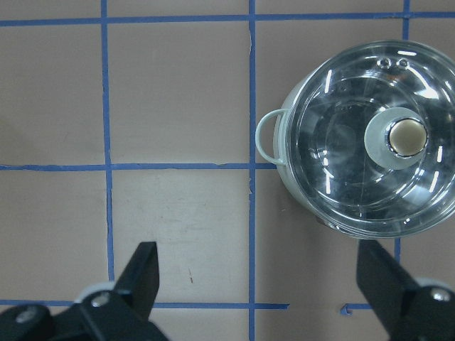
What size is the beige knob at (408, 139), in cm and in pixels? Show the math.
True span ≈ 3.7 cm
Endpoints: (408, 118), (408, 155)
Span in pixels = 155 - 118 = 37 px
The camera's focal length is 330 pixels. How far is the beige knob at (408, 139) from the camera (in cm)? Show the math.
Depth = focal length * true span / span in pixels = 330 * 3.7 / 37 = 33.0 cm
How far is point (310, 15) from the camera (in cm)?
51.5
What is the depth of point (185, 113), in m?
0.531
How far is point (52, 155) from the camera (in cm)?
54.0
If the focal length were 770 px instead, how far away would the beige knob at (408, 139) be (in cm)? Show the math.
Depth = focal length * true span / span in pixels = 770 * 3.7 / 37 = 77.0 cm
